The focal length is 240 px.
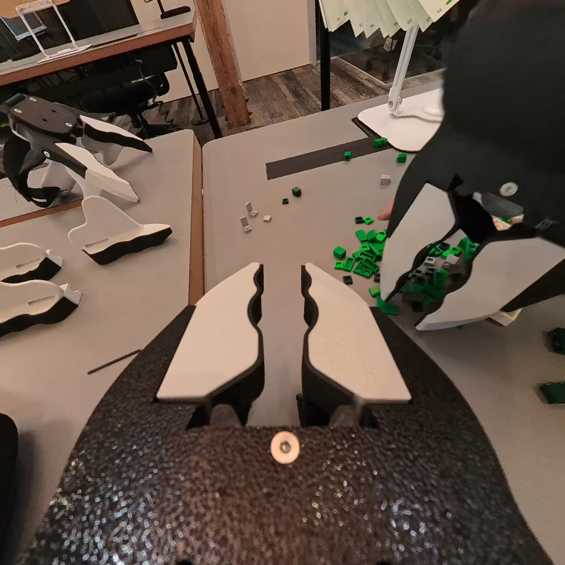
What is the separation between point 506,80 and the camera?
2.58 inches

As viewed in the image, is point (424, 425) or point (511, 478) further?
point (511, 478)

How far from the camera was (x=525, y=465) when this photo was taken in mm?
132

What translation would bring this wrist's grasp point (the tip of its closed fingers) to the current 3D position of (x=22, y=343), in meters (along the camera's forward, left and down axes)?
(0.056, 0.220, 0.061)

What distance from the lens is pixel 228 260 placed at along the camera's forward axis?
10.32 inches

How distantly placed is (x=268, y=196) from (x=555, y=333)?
0.302m

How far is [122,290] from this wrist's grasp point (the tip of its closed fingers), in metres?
0.166

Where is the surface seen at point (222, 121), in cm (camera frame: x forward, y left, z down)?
(231.8, 58.6, -157.8)

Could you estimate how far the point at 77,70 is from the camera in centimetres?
117.1

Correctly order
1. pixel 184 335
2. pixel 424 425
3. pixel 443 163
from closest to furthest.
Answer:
pixel 424 425
pixel 184 335
pixel 443 163

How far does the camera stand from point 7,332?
205mm

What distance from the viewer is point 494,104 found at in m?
0.072

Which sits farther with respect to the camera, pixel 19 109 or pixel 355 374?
pixel 19 109

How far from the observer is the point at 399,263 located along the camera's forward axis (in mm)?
163

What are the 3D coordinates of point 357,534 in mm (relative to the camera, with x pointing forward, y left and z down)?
(39, -12, 42)

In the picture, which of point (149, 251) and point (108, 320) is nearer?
point (108, 320)

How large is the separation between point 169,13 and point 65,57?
824mm

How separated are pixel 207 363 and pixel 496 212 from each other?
0.175m

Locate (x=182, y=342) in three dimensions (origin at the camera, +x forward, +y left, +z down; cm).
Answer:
(7.8, 3.3, 2.0)

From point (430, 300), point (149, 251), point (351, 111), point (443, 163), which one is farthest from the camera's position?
point (351, 111)

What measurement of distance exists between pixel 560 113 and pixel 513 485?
176 millimetres

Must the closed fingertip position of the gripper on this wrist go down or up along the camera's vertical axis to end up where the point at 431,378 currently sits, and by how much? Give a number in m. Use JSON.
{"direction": "down", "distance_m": 0.037}

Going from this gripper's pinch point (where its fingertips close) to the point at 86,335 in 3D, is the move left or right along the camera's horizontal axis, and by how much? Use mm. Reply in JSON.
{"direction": "left", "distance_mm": 161}

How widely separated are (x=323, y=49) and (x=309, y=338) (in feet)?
5.222

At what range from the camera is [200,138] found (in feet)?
7.105

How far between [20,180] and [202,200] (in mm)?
216

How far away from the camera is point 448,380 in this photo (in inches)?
2.65
